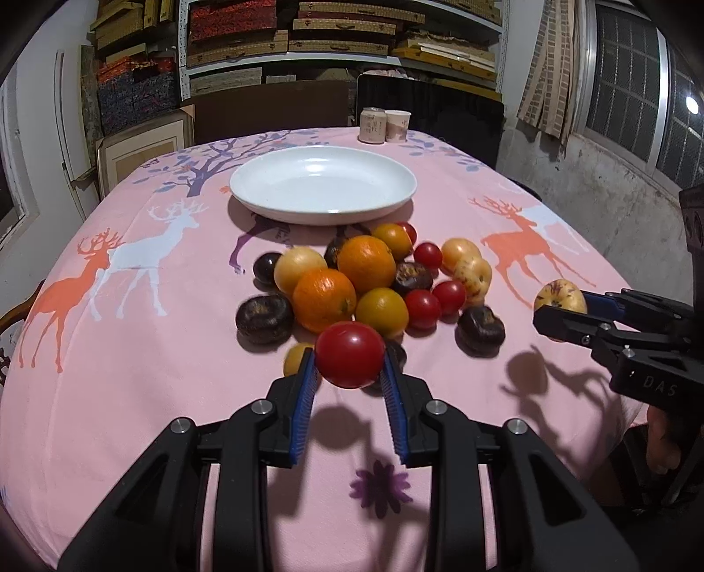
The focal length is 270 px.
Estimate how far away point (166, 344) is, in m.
0.175
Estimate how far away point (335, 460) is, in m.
0.131
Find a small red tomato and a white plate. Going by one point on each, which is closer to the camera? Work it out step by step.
Small red tomato: at (423, 306), depth ≈ 19.4 cm
White plate: at (321, 185), depth ≈ 37.2 cm
Compare the depths: 19.4 < 37.2
Answer: small red tomato
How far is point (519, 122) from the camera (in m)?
1.238
